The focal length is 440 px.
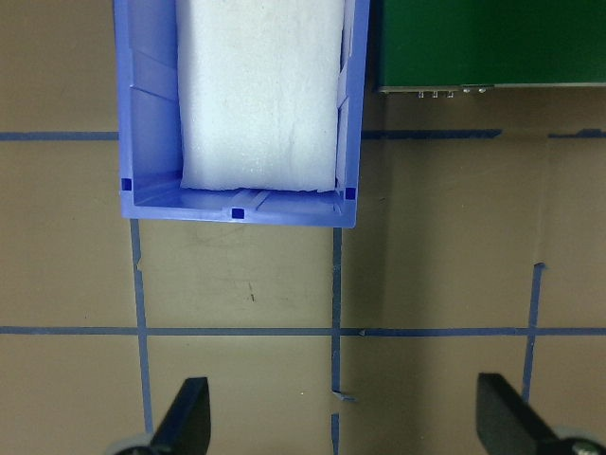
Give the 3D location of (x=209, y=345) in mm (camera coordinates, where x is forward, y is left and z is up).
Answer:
(550, 120, -146)

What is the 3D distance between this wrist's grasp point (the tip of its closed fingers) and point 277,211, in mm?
231

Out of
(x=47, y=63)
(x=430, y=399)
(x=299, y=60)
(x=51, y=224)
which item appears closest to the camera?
(x=299, y=60)

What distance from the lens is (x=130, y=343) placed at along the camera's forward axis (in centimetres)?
55.1

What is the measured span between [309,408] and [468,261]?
273 millimetres

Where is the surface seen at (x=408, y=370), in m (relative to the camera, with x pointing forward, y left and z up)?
(0.552, -0.130, -0.177)

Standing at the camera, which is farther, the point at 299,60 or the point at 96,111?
the point at 96,111

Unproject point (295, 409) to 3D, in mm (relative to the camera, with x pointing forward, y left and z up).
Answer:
(565, 12, -233)

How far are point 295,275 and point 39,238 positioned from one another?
1.023 ft

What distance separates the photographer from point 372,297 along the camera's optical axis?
53.5cm

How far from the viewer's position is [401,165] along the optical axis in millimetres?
504

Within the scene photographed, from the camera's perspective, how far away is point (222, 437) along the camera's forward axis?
1.884 ft

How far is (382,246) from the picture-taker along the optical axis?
0.523m

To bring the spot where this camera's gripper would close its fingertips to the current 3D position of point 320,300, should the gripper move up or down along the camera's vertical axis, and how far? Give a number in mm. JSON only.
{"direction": "down", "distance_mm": 29}

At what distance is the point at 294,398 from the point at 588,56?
1.626ft

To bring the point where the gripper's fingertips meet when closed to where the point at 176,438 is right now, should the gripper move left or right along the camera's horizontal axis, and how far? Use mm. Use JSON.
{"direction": "left", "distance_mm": 45}

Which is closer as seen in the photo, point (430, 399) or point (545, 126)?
point (545, 126)

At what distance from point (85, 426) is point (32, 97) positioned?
0.416m

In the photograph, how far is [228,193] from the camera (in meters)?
0.464

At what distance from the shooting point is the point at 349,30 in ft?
1.256

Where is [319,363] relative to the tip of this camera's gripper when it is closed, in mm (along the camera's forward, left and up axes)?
(392, -5, -111)

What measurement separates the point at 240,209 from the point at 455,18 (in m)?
0.266

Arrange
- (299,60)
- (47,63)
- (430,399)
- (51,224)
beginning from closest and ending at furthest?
(299,60) → (47,63) → (51,224) → (430,399)

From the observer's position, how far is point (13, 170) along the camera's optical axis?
0.512 meters

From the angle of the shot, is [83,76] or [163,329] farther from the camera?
[163,329]

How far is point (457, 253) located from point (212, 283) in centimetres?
29.7

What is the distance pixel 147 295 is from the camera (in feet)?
1.766
